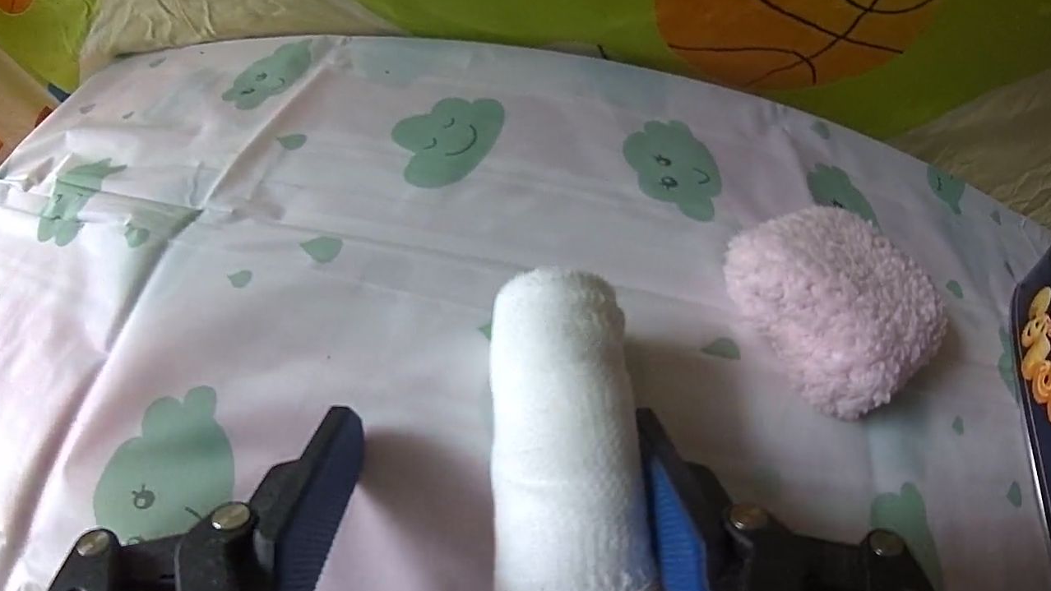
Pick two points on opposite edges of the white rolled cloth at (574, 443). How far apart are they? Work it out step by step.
Physical size ≈ 3.2 cm
Endpoints: (492, 446), (638, 442)
Apparent size = √((638 − 492)² + (446 − 442)²) = 146 px
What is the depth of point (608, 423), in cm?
10.2
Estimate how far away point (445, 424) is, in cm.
12.8
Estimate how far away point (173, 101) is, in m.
0.229
